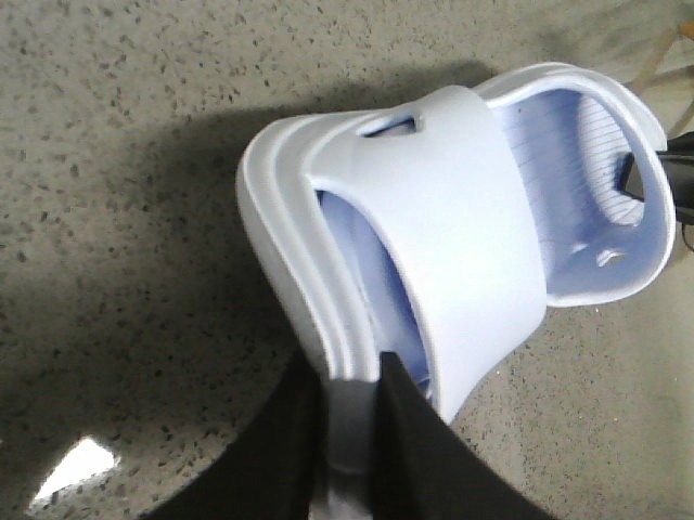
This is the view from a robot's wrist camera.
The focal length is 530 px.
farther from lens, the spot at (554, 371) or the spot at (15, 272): spot at (554, 371)
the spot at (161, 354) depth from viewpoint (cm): 14.9
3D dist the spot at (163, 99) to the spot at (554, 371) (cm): 29.2
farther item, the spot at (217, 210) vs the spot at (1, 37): spot at (217, 210)
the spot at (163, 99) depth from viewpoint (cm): 15.7
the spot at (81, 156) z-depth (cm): 13.9
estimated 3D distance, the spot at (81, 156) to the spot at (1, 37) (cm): 3.2
